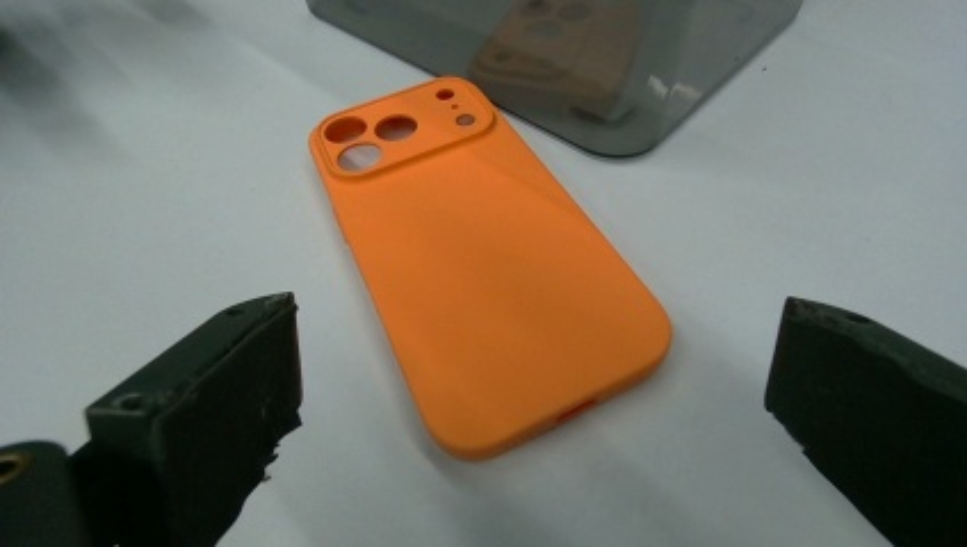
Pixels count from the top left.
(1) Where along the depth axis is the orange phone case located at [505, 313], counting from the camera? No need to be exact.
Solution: about 6 in
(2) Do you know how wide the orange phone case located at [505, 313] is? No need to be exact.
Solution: about 3 in
